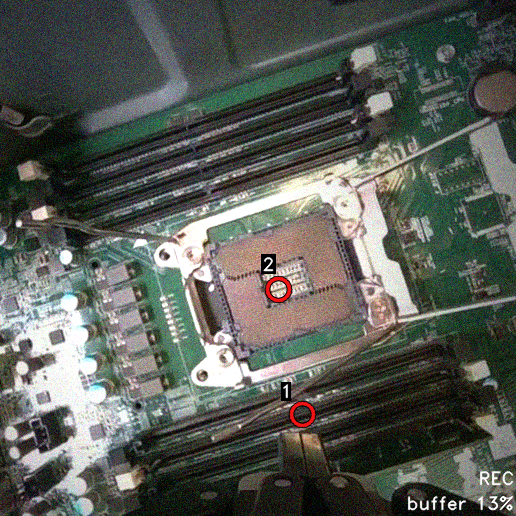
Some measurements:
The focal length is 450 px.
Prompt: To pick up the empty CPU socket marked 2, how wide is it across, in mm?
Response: Approx. 58mm.

